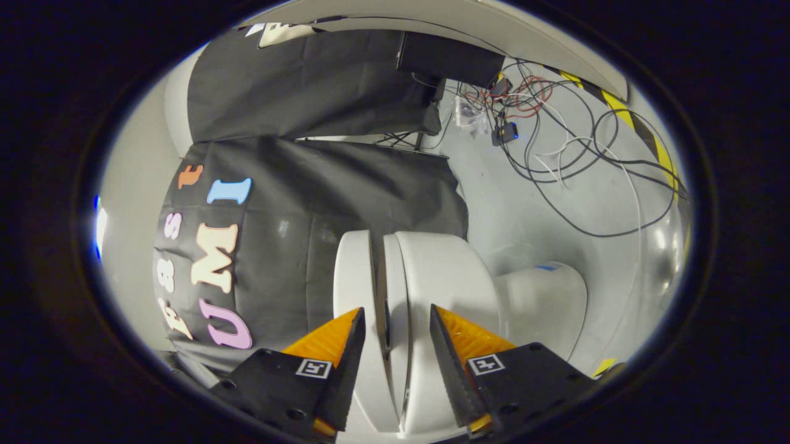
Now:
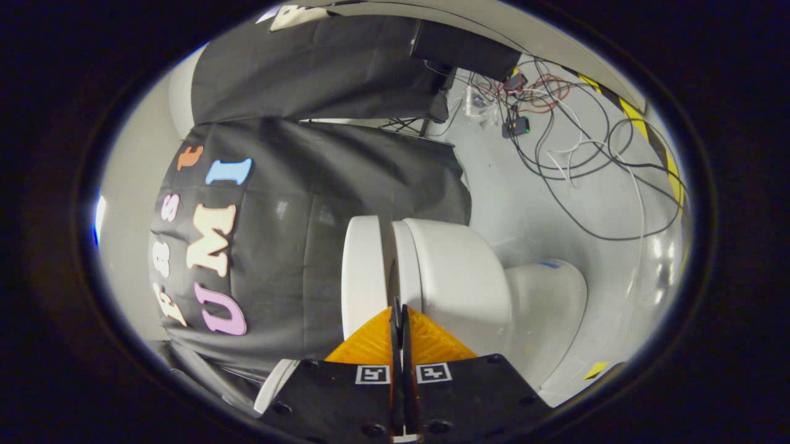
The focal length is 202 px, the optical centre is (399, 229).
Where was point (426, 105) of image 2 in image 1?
[419, 119]
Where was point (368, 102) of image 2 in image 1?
[362, 118]
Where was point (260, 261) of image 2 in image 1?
[263, 278]
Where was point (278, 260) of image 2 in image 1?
[280, 277]
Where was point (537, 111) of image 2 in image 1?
[523, 115]
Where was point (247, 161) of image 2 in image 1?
[246, 181]
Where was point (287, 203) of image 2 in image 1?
[288, 221]
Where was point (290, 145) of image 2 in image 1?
[288, 164]
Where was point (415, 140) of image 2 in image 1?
[410, 154]
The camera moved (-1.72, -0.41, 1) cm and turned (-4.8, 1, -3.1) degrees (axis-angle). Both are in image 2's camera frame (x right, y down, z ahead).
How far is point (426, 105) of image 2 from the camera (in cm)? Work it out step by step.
Same point in image 1: (419, 119)
Lens distortion: too large to triangulate
Depth: about 88.0 cm
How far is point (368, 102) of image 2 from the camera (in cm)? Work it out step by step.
Same point in image 1: (362, 118)
Lens distortion: too large to triangulate
Depth: about 80.2 cm
